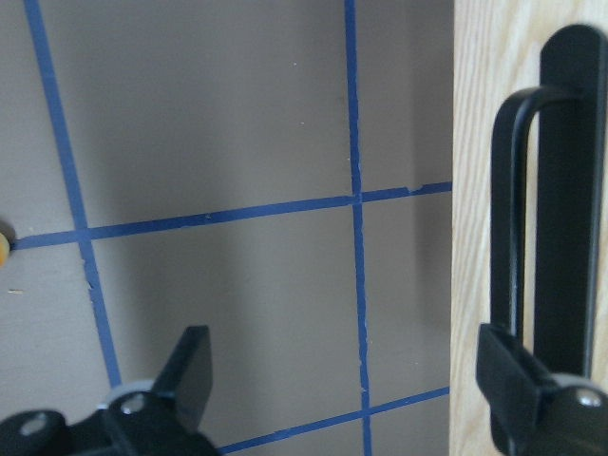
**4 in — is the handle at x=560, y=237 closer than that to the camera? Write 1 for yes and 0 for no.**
0

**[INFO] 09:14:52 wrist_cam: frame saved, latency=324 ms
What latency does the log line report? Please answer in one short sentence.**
The reported latency is 324 ms.

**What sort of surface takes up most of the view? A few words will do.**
Grey tiles with blue lines

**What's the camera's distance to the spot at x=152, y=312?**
Around 15.5 in.

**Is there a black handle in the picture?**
Yes, there is a black handle on the right side.

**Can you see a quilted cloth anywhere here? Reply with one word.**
No

